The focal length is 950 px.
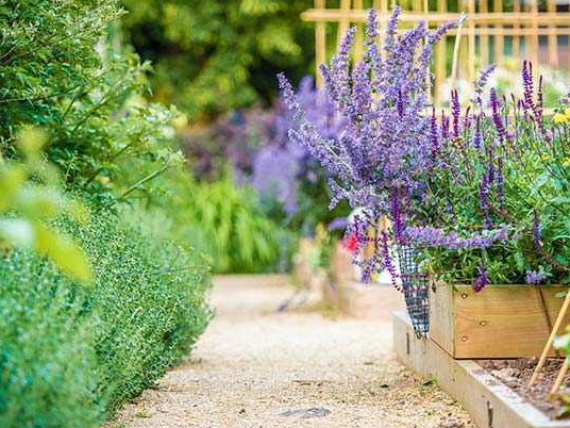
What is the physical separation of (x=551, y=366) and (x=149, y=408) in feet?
4.81

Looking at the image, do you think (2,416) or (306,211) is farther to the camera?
(306,211)

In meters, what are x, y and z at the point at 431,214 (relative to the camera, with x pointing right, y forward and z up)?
(0.55, 3.56, 0.00)

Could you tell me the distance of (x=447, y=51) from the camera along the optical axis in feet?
44.0

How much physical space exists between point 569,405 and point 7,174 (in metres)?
1.61

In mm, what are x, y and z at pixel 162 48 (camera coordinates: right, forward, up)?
(-1965, 15160, 2646)

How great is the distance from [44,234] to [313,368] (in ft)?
9.65

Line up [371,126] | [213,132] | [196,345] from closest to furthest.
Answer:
[371,126]
[196,345]
[213,132]

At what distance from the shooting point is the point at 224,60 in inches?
554

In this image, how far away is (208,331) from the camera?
6206 millimetres

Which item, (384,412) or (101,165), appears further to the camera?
(101,165)

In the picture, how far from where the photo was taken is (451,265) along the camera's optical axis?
3.53m

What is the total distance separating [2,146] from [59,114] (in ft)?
2.16

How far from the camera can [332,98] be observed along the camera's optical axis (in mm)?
3692

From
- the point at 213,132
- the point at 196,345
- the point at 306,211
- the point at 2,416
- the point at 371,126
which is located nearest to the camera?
the point at 2,416

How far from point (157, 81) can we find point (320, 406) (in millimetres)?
11353

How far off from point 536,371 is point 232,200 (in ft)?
29.3

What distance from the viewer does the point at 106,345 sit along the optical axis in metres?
3.08

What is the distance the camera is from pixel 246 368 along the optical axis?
15.1ft

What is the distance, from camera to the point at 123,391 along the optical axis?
3299 mm

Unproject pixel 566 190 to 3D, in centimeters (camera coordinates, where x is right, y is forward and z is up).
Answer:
(99, 334, 8)

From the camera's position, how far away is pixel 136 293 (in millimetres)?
3477

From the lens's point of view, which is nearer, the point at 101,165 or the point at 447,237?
the point at 447,237
